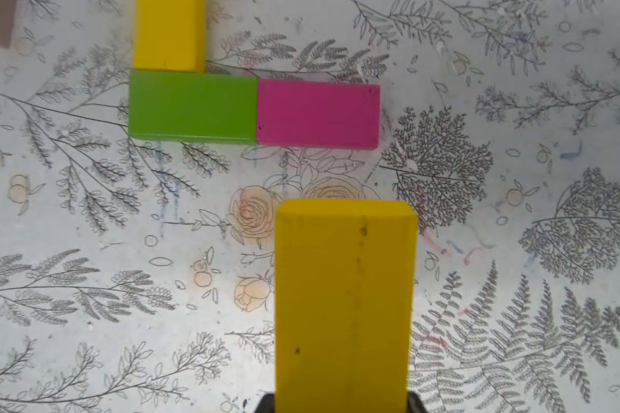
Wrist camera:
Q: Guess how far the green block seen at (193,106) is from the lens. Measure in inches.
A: 6.8 inches
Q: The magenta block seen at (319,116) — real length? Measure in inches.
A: 2.3 inches
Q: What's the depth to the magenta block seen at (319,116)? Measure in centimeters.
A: 17.6 centimeters
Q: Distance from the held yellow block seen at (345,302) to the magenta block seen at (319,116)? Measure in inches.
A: 4.6 inches
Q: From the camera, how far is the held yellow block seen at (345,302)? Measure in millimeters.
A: 75 millimeters
